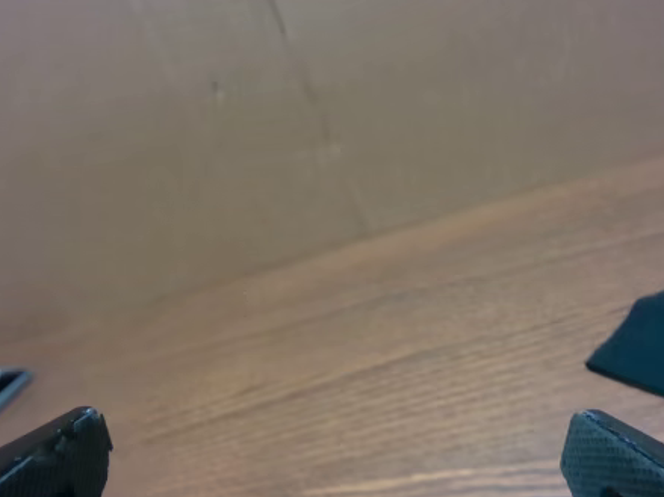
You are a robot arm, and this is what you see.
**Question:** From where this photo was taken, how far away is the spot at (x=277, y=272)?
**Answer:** 0.658 m.

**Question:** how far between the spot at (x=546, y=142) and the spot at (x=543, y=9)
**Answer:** 0.140 m.

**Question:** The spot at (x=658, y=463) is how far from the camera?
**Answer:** 0.069 m.

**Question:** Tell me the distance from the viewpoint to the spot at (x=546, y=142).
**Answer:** 0.559 m.

